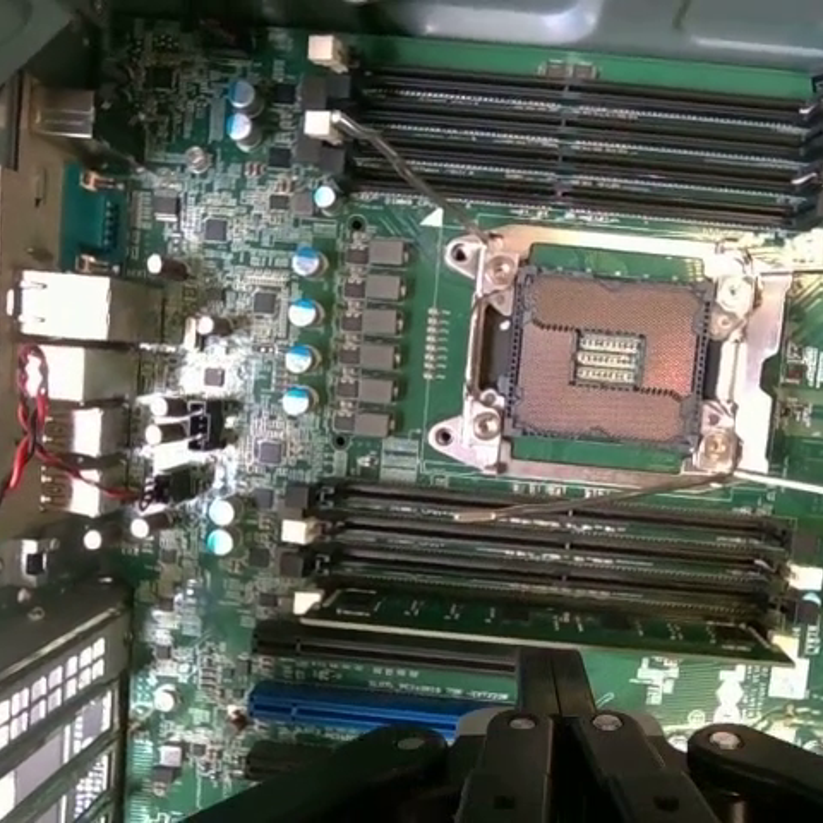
**If I flick the ram sideways toward whichever left-or-right border of the image is closest, does it go right or left?**
Right

**In a top-to-bottom list of what's in the photo, would the ram be placed after the CPU socket?**
Yes

